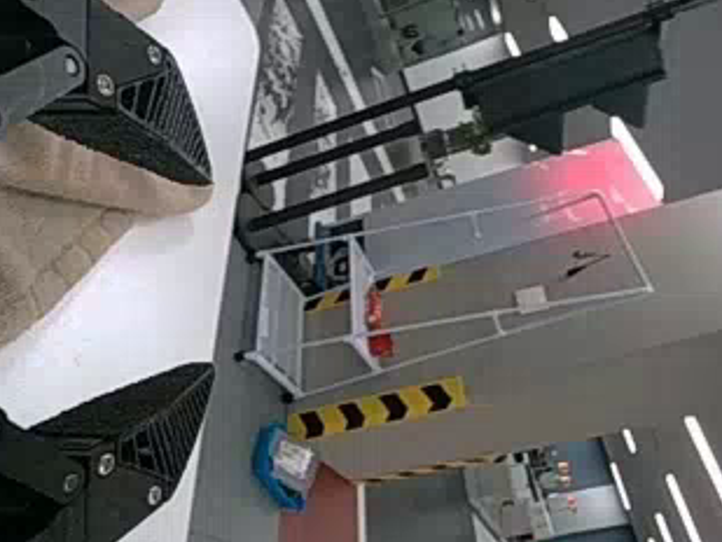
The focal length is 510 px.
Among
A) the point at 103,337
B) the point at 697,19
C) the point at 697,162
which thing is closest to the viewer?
the point at 103,337

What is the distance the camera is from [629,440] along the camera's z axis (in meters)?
8.834

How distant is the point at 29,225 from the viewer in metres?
0.313

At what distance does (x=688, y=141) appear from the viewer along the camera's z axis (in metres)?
3.715

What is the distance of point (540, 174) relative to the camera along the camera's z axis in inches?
102.47

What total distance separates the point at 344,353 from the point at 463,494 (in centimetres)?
422.0

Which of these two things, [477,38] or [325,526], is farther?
[477,38]

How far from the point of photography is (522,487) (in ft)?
24.185

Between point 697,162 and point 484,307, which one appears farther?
point 697,162

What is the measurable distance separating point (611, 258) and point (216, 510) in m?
1.794

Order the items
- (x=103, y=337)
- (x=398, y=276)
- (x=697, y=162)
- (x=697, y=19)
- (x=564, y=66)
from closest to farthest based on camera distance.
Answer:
1. (x=103, y=337)
2. (x=564, y=66)
3. (x=398, y=276)
4. (x=697, y=19)
5. (x=697, y=162)

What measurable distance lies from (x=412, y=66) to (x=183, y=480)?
788.3cm

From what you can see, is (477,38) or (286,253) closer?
(286,253)

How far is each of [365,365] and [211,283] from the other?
1793mm

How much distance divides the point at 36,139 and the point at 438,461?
2.522m

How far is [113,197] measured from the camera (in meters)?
0.364

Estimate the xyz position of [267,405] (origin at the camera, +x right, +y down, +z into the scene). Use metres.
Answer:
(-0.384, 0.558, 2.137)

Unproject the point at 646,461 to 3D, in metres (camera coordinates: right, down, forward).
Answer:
(4.735, 3.170, 8.048)

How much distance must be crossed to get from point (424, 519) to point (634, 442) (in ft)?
20.930

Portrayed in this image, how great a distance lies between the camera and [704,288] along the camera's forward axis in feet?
6.097

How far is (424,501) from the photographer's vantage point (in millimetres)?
4055

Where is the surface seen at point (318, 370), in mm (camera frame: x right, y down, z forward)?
(-187, 453, 2331)

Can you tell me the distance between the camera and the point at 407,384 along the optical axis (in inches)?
83.83
